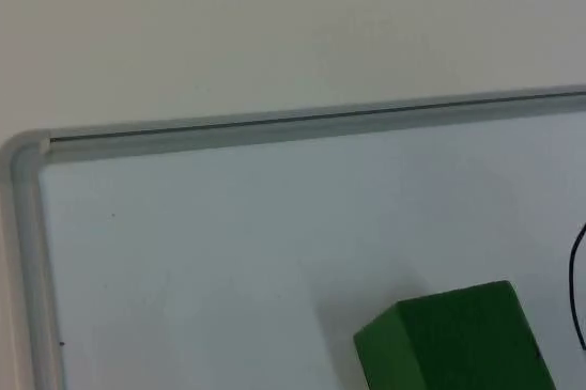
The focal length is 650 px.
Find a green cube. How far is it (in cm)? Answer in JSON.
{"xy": [457, 362], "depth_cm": 23.5}
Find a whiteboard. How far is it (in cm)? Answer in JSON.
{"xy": [202, 322], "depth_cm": 28.6}
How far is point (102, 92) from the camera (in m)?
0.32
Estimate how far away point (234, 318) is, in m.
0.29
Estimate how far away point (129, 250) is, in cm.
29.3
